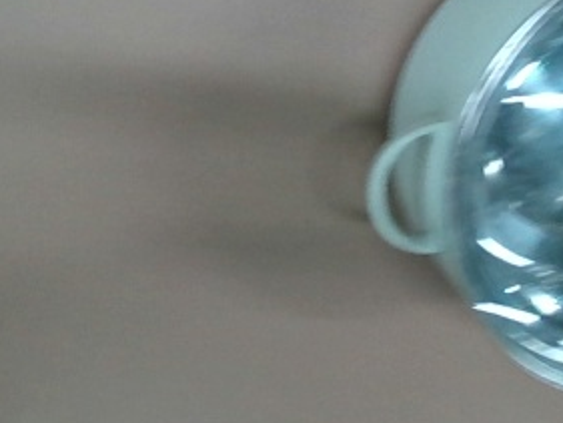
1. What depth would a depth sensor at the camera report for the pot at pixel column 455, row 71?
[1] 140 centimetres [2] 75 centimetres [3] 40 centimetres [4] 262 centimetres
3
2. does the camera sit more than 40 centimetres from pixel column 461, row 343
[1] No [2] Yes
2
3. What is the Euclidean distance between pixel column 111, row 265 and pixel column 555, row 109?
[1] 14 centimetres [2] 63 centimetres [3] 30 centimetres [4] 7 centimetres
3
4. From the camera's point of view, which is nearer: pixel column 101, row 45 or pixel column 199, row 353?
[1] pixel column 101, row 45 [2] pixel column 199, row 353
1
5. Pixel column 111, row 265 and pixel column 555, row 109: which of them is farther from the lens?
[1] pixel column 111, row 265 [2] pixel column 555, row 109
1
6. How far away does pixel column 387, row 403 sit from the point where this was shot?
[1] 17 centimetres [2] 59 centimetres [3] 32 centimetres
2
